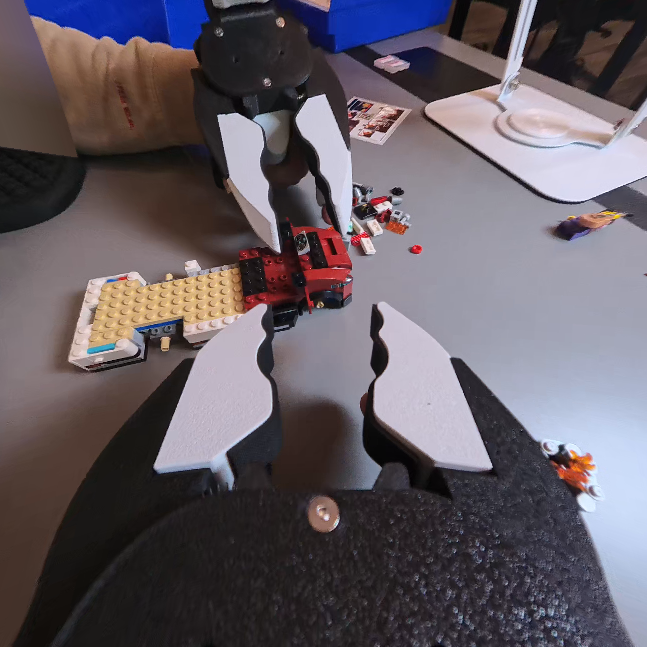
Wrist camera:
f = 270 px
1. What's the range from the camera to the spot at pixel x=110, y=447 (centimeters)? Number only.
6.4
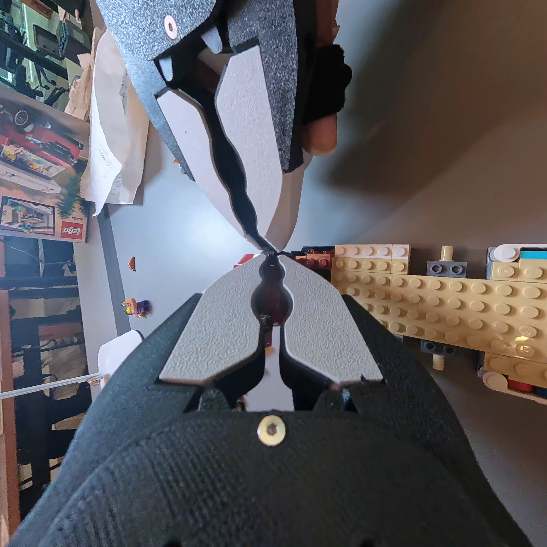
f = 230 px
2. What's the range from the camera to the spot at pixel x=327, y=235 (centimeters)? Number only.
16.7
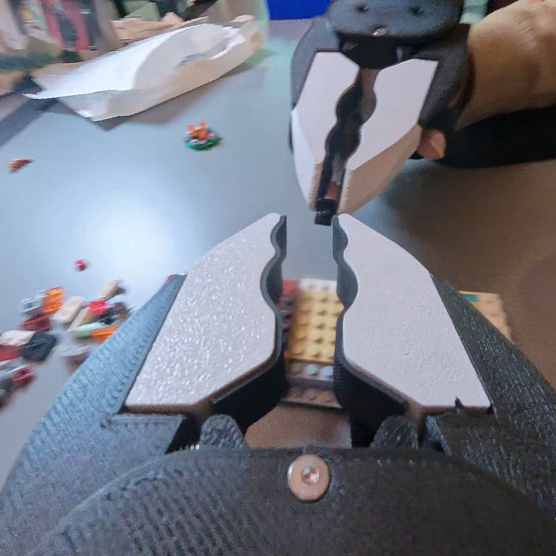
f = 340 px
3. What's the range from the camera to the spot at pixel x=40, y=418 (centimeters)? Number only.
19.9
